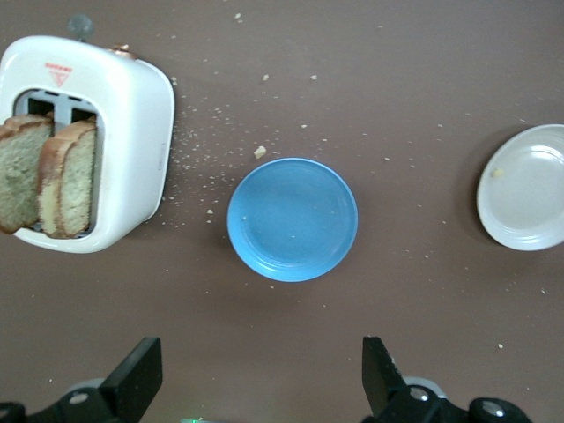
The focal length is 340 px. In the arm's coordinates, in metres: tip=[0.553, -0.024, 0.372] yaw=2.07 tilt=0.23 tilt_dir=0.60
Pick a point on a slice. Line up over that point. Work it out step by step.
Slice: at (24, 132)
Where the gripper would land: (271, 180)
Gap right in the picture ≈ -0.225 m
Gap up in the picture ≈ 0.089 m
Picture right, in the arm's axes = (cos(yaw), sin(yaw)) = (cos(2.07), sin(2.07)) = (-0.479, 0.878)
Picture up, in the arm's axes = (-sin(yaw), cos(yaw)) = (-0.878, -0.479)
Move = gap right × picture right + gap up × picture up = -0.225 × (-0.479, 0.878) + 0.089 × (-0.878, -0.479) = (0.030, -0.240) m
Target = tip + move = (0.553, -0.024) + (0.030, -0.240) = (0.583, -0.264) m
Length of the move = √(0.030² + (-0.240)²) = 0.242 m
Lined up before the move (within 0.02 m)? 0.242 ≥ 0.02, so no
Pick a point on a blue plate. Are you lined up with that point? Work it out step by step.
Blue plate: at (293, 213)
Where the gripper would land: (271, 180)
Gap right in the picture ≈ 0.032 m
Gap up in the picture ≈ -0.055 m
Picture right, in the arm's axes = (cos(yaw), sin(yaw)) = (cos(2.07), sin(2.07)) = (-0.479, 0.878)
Picture up, in the arm's axes = (-sin(yaw), cos(yaw)) = (-0.878, -0.479)
Move = gap right × picture right + gap up × picture up = 0.032 × (-0.479, 0.878) + (-0.055) × (-0.878, -0.479) = (0.033, 0.054) m
Target = tip + move = (0.553, -0.024) + (0.033, 0.054) = (0.586, 0.030) m
Length of the move = √(0.033² + 0.054²) = 0.063 m
Lined up (within 0.02 m)? 0.063 ≥ 0.02, so no
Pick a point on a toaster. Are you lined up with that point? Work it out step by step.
Toaster: at (73, 79)
Where the gripper would land: (271, 180)
Gap right in the picture ≈ -0.186 m
Gap up in the picture ≈ 0.137 m
Picture right, in the arm's axes = (cos(yaw), sin(yaw)) = (cos(2.07), sin(2.07)) = (-0.479, 0.878)
Picture up, in the arm's axes = (-sin(yaw), cos(yaw)) = (-0.878, -0.479)
Move = gap right × picture right + gap up × picture up = -0.186 × (-0.479, 0.878) + 0.137 × (-0.878, -0.479) = (-0.031, -0.229) m
Target = tip + move = (0.553, -0.024) + (-0.031, -0.229) = (0.522, -0.253) m
Length of the move = √((-0.031)² + (-0.229)²) = 0.231 m
Lined up (within 0.02 m)? 0.231 ≥ 0.02, so no
